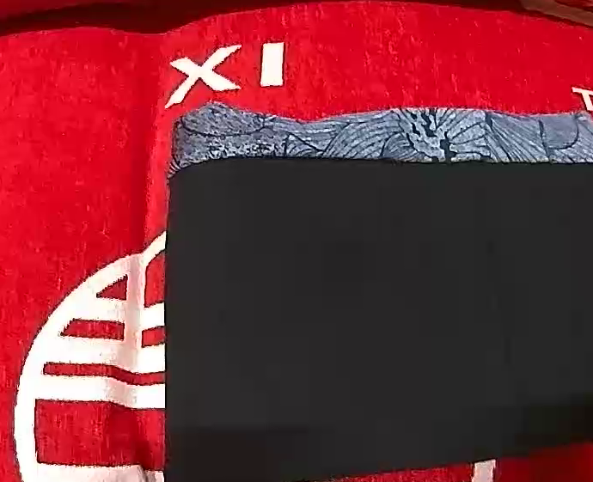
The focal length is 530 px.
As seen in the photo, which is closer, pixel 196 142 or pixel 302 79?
pixel 196 142

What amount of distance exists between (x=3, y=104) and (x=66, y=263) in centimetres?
15.9

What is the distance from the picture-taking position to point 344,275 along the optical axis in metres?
0.25

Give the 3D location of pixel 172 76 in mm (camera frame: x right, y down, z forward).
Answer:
(-98, -140, 417)

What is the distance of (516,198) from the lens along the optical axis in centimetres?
27.5

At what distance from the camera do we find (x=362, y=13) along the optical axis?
1.398ft

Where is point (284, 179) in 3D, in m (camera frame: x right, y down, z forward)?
(-0.006, -0.031, 0.265)

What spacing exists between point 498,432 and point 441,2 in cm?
37.2

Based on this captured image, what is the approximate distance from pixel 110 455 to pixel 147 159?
8.56 inches

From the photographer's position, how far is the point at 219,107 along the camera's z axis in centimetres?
28.3

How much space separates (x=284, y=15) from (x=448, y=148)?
0.22 metres

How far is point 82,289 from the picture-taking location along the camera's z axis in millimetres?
322

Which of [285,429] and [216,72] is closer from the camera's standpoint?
[285,429]

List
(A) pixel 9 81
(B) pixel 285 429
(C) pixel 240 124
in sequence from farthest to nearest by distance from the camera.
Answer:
(A) pixel 9 81 > (C) pixel 240 124 > (B) pixel 285 429

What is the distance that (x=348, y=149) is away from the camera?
10.92 inches

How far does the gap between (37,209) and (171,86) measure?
15.1cm

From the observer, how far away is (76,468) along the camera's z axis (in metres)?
0.28

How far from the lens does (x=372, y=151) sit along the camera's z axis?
28.1 cm

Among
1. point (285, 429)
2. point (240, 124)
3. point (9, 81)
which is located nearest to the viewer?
point (285, 429)

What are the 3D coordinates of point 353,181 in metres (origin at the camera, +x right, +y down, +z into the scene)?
(0.030, -0.031, 0.270)

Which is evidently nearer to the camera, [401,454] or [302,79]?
[401,454]

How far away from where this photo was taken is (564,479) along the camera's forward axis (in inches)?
11.39

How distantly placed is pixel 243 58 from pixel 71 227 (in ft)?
0.61
